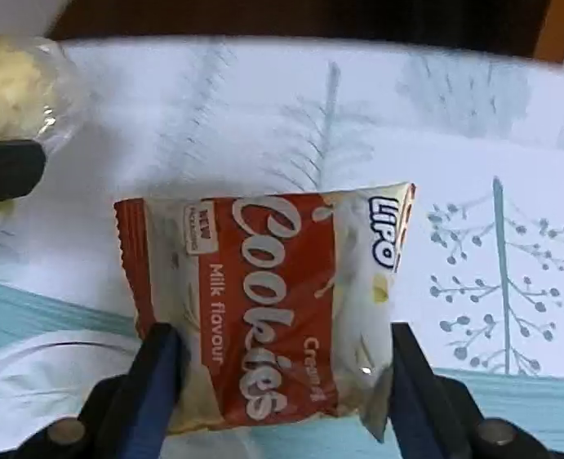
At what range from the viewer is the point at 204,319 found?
114 millimetres

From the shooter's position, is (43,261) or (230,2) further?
(230,2)

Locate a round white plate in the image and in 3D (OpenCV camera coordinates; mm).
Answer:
[0, 394], at (-151, 91, 229)

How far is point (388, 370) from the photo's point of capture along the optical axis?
0.339 feet

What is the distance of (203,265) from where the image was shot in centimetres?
11.8

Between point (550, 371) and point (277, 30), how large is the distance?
46.79 inches

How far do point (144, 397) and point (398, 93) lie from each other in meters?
0.250

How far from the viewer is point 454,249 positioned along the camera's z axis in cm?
23.9

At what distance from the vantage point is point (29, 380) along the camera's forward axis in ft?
0.759

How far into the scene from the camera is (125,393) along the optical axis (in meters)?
0.085

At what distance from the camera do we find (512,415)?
198 millimetres

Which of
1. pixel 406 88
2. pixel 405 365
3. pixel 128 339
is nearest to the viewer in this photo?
pixel 405 365

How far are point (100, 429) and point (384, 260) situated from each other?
0.234ft

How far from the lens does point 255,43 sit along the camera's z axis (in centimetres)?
32.2

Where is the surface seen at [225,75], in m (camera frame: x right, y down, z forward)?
(-0.036, -0.099, 0.310)

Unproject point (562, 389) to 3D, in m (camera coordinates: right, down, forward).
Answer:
(0.131, 0.077, 0.199)

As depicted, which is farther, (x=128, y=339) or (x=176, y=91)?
(x=176, y=91)

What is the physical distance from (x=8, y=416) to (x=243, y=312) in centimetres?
19.2
